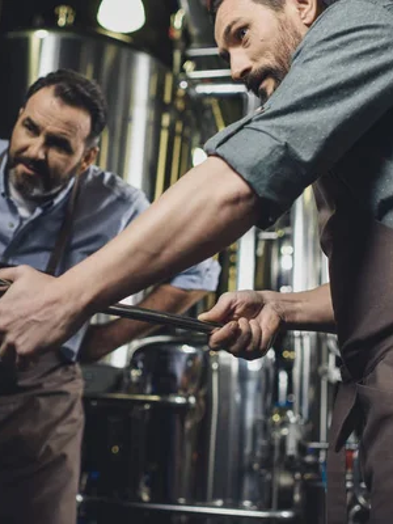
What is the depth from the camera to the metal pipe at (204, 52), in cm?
423.8
